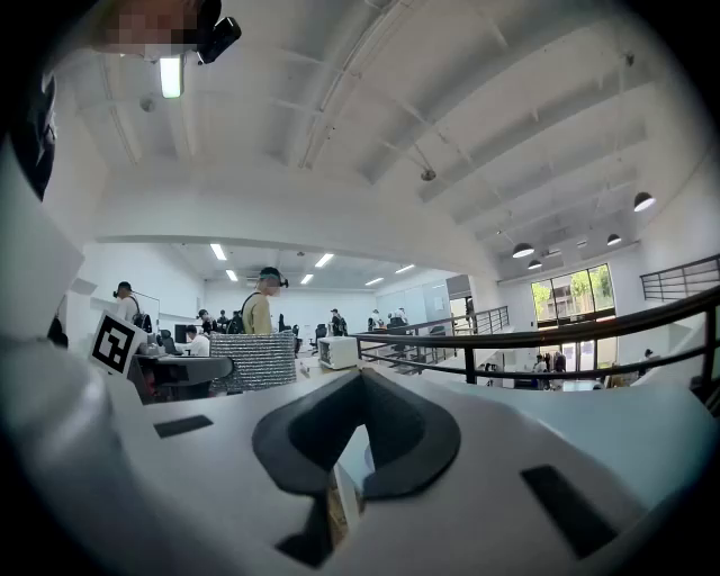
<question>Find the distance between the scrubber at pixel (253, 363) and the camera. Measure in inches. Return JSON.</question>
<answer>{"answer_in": 8}</answer>
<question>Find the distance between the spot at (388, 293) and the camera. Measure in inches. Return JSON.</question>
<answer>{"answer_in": 261}</answer>
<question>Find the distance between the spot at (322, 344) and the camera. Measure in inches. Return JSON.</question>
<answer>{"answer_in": 67}</answer>
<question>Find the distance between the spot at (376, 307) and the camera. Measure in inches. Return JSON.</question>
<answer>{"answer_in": 265}</answer>
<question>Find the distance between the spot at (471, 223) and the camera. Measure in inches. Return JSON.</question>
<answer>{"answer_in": 172}</answer>
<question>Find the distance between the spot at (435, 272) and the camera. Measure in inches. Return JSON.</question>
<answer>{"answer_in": 230}</answer>
